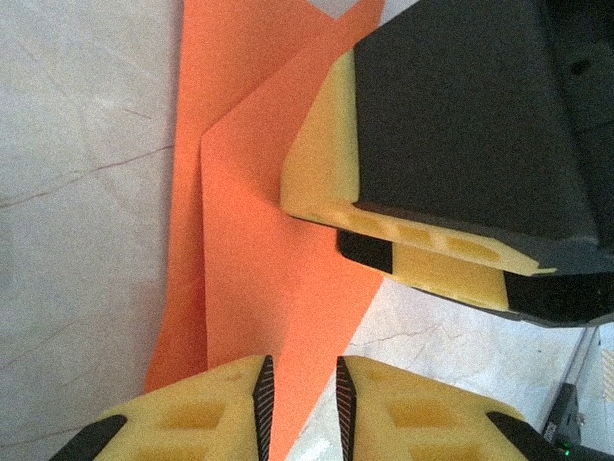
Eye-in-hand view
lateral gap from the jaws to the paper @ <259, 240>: left: 13mm
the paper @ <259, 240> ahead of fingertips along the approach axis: 34mm
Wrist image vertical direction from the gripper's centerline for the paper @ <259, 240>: up
